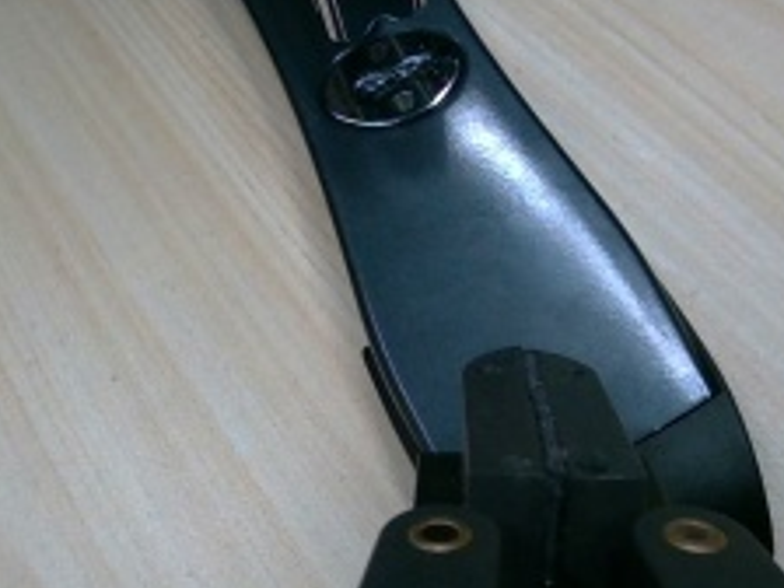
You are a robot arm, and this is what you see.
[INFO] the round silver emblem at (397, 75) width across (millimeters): 25
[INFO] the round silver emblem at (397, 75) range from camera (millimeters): 147
